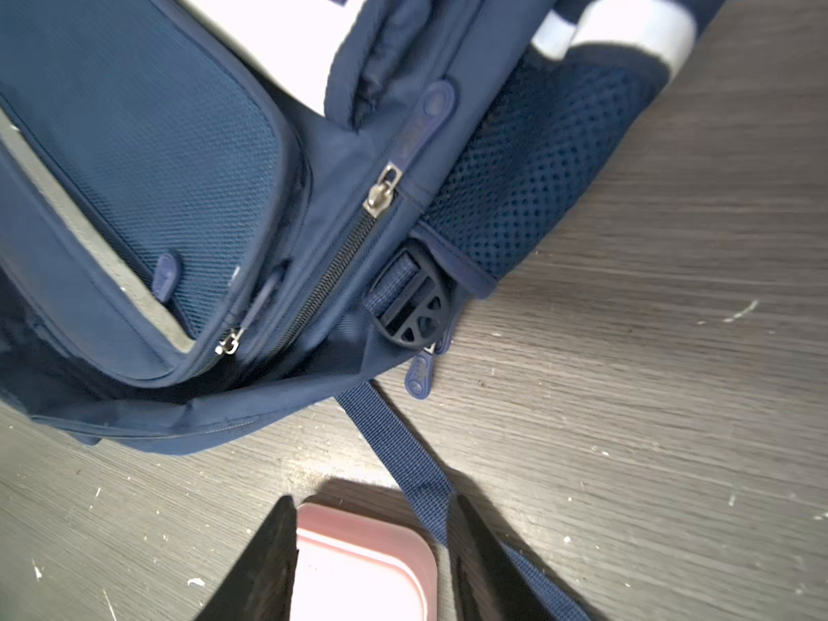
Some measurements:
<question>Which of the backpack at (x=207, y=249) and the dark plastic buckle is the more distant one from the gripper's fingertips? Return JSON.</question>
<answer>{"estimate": "backpack"}</answer>
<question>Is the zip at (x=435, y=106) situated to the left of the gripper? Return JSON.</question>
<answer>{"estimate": false}</answer>
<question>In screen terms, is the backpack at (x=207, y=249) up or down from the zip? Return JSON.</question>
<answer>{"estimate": "down"}</answer>
